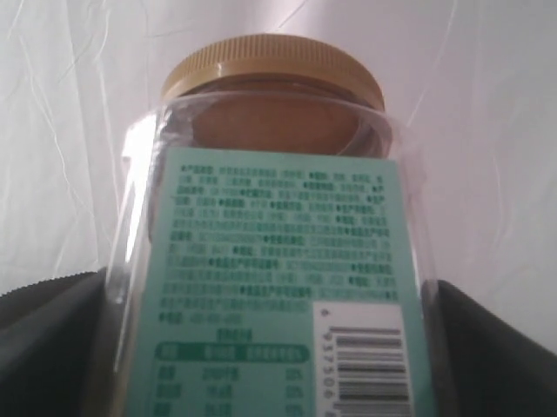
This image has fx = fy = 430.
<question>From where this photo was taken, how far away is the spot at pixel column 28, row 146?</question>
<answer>0.617 m</answer>
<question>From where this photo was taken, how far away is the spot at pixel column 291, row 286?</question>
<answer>0.070 m</answer>
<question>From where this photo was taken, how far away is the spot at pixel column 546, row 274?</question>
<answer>0.420 m</answer>
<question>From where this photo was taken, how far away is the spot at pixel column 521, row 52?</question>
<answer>0.387 m</answer>
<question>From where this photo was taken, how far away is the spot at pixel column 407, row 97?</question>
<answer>0.425 m</answer>
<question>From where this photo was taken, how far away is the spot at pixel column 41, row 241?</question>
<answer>0.641 m</answer>
